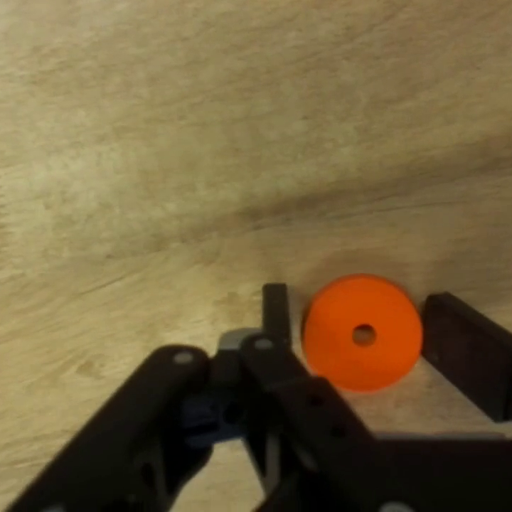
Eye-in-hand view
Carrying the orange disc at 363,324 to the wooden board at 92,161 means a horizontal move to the left in the frame.
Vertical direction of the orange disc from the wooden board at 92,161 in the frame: down
